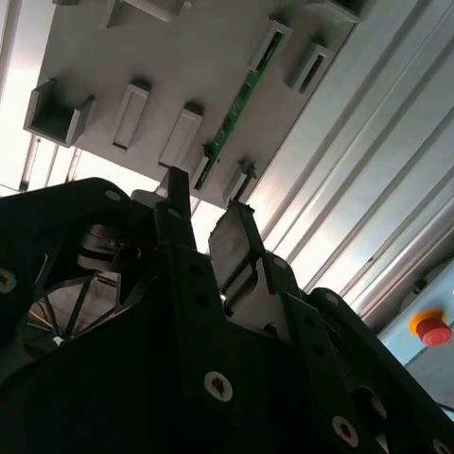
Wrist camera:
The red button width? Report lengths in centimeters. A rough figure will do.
3 cm.
